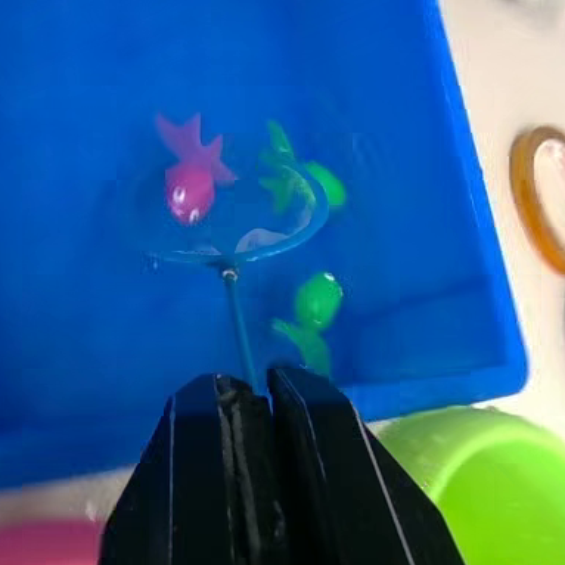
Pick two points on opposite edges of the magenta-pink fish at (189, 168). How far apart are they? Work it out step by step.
True size ~ 2.1 cm
Endpoints: (166, 171), (224, 164)
Size in pixels = sqrt((224 - 166)**2 + (171 - 164)**2) = 58 px
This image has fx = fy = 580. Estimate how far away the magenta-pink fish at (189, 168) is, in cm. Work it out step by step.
Distance = focal length * true size / size in pixels = 580 * 2.1 / 58 = 21.0 cm
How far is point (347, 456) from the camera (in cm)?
6.6
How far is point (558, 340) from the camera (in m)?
0.35
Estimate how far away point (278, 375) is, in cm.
8.0
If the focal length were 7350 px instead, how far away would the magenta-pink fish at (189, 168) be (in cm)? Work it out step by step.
Distance = focal length * true size / size in pixels = 7350 * 2.1 / 58 = 266.1 cm
